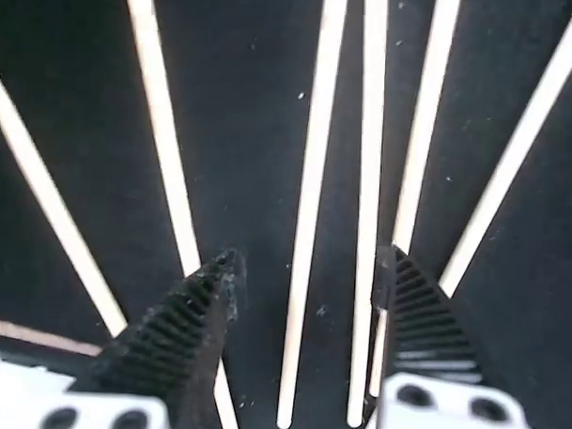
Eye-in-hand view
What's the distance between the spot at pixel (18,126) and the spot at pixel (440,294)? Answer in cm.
12.0

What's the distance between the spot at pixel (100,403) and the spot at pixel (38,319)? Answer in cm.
8.9

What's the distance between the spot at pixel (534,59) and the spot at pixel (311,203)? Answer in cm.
7.6

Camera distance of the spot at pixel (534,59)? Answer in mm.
121

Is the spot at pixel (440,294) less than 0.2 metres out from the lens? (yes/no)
yes

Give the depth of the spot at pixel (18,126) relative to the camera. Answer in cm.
11.8

